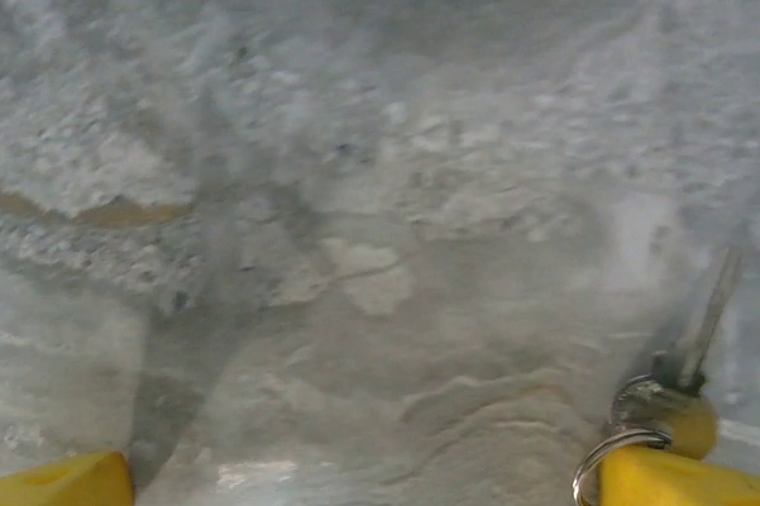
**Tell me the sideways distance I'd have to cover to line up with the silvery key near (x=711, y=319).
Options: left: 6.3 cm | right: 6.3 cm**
right: 6.3 cm

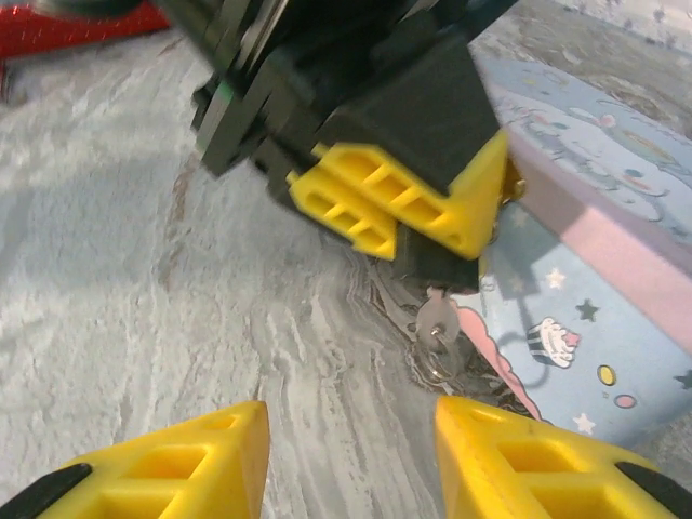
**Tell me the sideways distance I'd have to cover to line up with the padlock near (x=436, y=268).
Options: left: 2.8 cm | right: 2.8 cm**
right: 2.8 cm

